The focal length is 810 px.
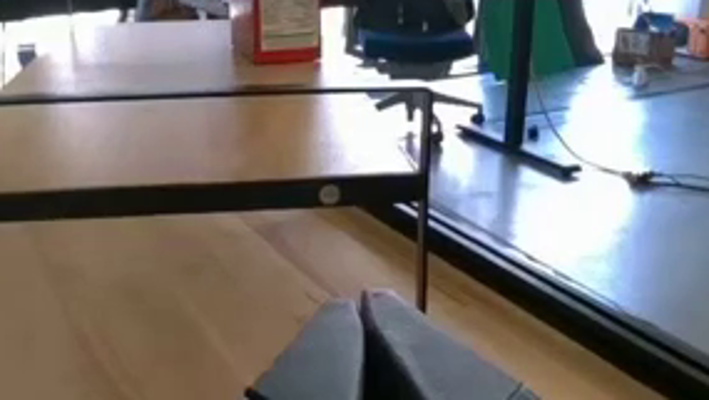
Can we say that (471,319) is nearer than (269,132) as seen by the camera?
No

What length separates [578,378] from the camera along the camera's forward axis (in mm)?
442

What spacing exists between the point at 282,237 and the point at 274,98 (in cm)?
21.7

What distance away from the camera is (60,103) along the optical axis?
397 mm

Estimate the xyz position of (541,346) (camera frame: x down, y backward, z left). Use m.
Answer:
(0.083, -0.472, -0.105)

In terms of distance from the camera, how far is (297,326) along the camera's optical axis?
48.3cm

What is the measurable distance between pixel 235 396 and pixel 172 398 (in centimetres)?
3.2

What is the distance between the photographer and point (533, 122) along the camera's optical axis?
377.2 centimetres

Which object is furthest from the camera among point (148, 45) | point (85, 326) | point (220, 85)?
point (148, 45)

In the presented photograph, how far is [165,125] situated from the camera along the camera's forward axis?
357 mm

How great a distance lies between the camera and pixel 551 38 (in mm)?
3806

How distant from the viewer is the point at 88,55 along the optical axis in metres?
0.513

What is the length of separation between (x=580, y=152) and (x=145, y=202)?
3356mm

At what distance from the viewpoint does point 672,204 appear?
2.974 metres

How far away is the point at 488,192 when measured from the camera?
122.51 inches

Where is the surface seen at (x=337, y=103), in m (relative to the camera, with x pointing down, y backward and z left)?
(-0.047, -0.396, 0.009)

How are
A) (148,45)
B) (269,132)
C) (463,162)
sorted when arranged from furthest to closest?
(463,162), (148,45), (269,132)

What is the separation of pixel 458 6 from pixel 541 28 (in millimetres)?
1190

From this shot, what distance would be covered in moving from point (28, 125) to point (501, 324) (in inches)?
11.60

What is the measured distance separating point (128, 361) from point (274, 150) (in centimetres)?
19.0

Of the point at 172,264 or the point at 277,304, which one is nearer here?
the point at 277,304

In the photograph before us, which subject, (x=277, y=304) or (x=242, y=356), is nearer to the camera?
(x=242, y=356)

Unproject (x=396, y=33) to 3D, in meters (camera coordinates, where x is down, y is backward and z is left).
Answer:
(-0.553, -2.696, -0.134)
